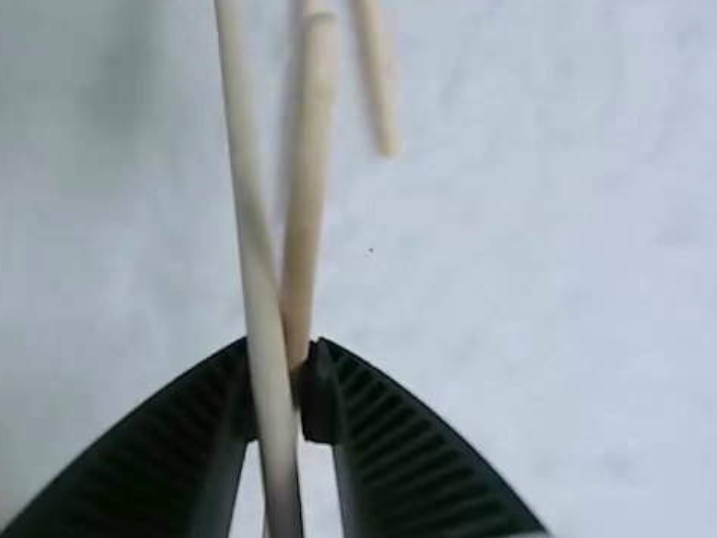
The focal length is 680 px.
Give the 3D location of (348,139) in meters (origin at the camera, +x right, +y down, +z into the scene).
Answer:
(-0.003, -0.035, 0.185)

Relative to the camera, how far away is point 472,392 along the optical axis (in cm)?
20.4

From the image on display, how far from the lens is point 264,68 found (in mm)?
180

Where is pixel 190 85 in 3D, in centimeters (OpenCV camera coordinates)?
(-4.5, -4.9, 17.9)

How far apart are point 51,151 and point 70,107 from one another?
1.3 centimetres

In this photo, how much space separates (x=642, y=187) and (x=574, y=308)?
1.52 inches

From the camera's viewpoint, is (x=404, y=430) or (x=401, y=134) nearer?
(x=404, y=430)

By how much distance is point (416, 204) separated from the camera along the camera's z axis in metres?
0.19

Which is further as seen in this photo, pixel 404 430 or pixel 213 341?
pixel 213 341

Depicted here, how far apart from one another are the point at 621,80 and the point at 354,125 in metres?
0.07

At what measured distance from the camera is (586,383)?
206mm

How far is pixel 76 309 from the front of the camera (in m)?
0.19

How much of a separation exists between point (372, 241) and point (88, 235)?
0.259ft

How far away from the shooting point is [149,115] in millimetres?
180

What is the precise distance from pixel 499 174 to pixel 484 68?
1.13 inches

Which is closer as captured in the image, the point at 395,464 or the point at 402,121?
the point at 395,464

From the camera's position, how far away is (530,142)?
190 millimetres

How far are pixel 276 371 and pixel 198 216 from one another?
77mm

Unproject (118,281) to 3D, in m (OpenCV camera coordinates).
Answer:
(-0.067, 0.003, 0.188)

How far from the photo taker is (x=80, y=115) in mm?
178

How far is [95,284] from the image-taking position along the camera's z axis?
0.19m
